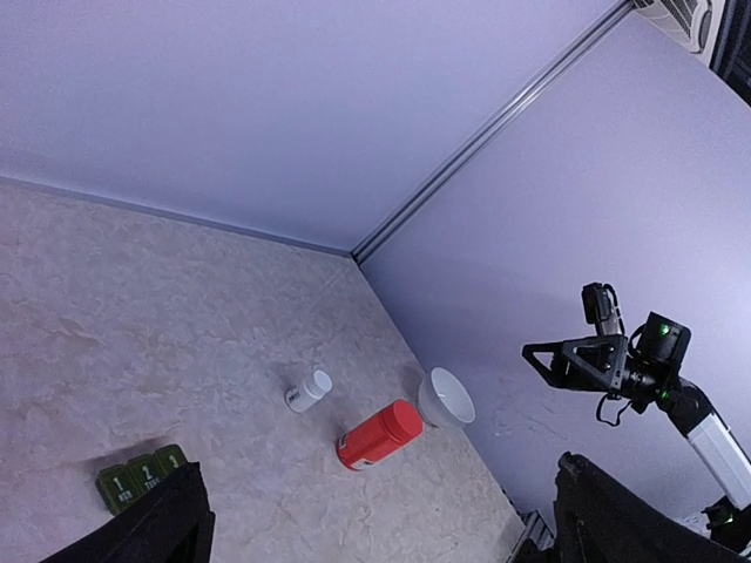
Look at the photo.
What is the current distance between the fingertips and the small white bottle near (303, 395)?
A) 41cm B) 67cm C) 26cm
A)

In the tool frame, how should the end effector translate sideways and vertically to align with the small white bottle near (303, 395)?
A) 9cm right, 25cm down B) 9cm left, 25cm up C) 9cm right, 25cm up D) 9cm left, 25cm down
D)

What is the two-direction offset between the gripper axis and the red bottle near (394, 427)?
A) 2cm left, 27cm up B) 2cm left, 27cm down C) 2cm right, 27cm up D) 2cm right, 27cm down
D)

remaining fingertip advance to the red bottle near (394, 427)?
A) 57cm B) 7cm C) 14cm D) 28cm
D)

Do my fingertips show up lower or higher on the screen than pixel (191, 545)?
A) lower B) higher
B)

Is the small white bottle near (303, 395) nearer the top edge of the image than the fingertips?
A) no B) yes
B)

